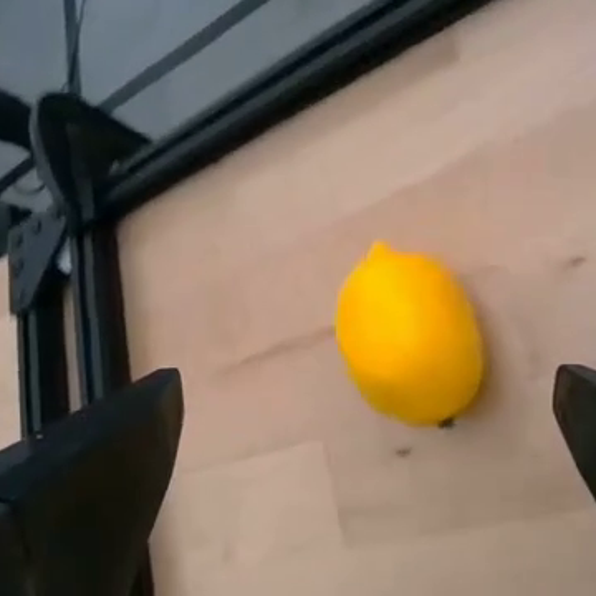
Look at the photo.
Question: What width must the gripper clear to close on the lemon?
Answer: 4.8 cm.

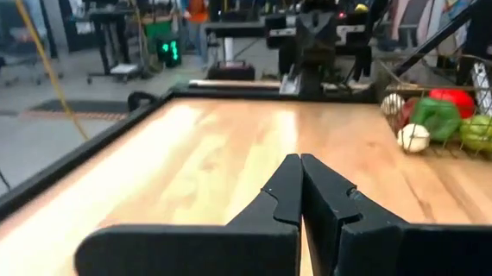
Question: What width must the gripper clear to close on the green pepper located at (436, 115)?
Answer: 7.6 cm.

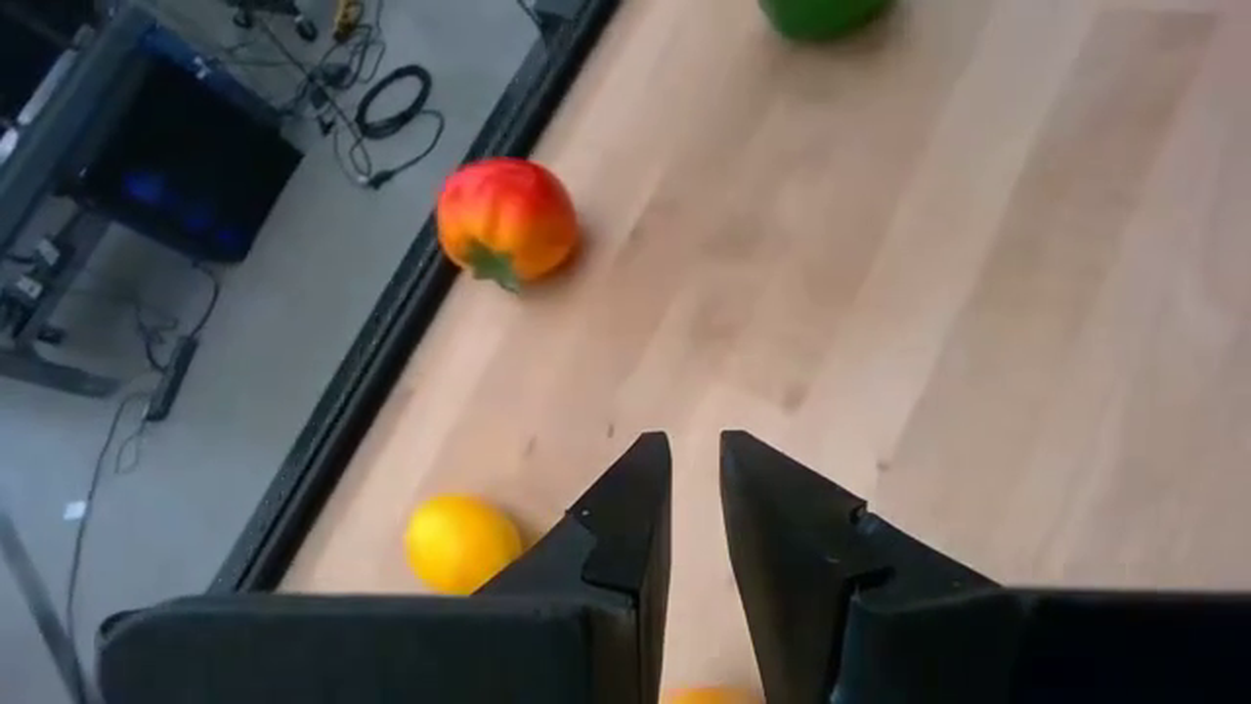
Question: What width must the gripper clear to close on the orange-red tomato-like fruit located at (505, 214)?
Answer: 7.8 cm.

